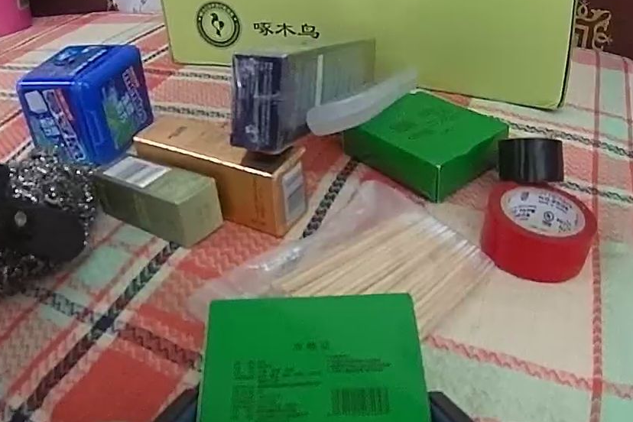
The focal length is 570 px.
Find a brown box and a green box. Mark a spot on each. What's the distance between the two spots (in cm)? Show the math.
Brown box: at (261, 190), depth ≈ 22.8 cm
Green box: at (311, 394), depth ≈ 12.7 cm
Gap across the image ≈ 6.2 cm
Depth gap = 22.8 - 12.7 = 10.1 cm
Distance = √(gap across the image² + depth gap²) = √(6.2² + 10.1²) = 11.9 cm
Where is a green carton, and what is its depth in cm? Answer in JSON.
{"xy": [472, 8], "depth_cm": 29.6}
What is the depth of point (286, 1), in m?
0.338
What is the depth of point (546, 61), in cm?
30.0
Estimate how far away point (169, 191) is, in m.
0.228
